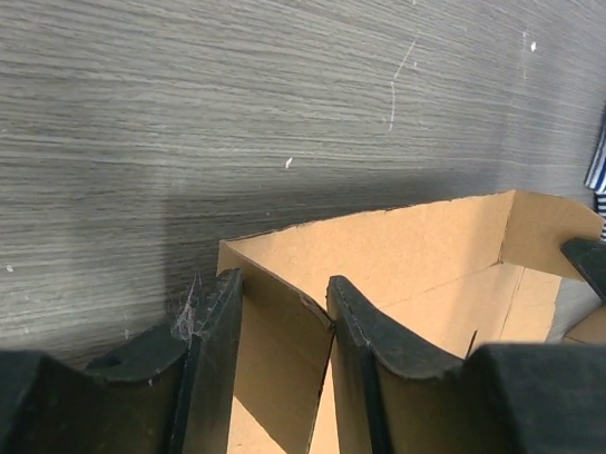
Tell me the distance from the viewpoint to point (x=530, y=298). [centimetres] I'd estimate 40.6cm.
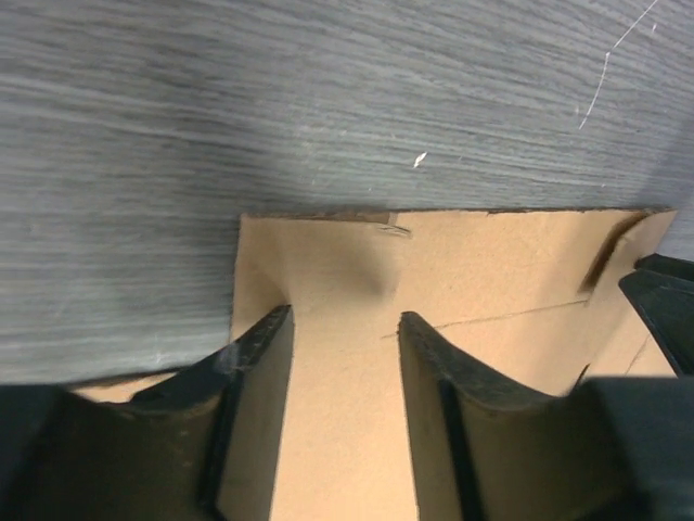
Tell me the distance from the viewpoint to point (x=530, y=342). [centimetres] I'd estimate 25.0cm.
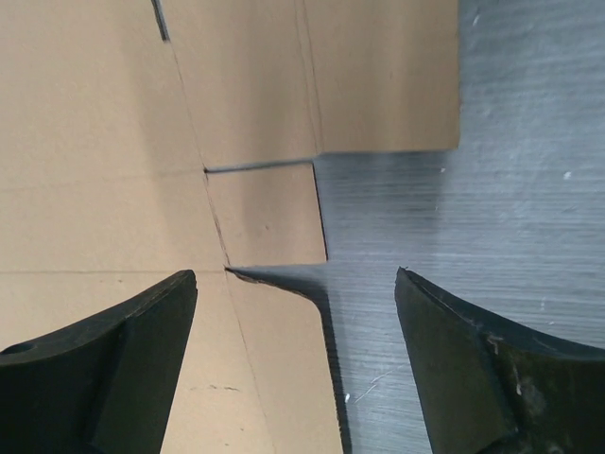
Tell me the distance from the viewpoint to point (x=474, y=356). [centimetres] I'd estimate 8.3cm.
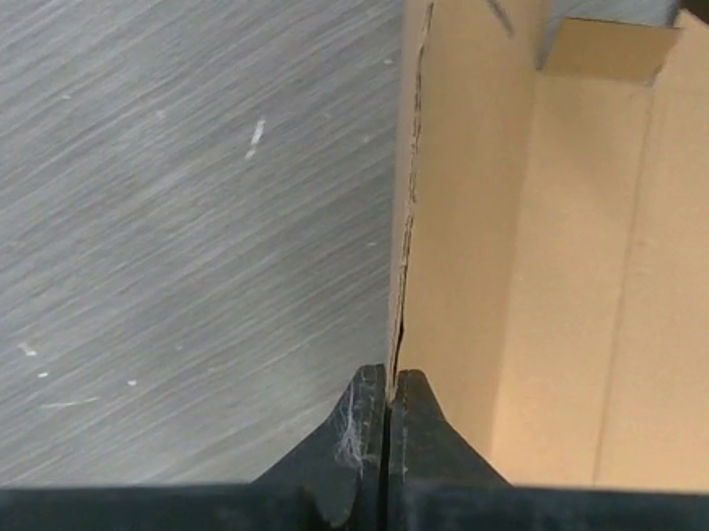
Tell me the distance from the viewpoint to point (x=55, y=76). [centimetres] I'd estimate 37.1cm.
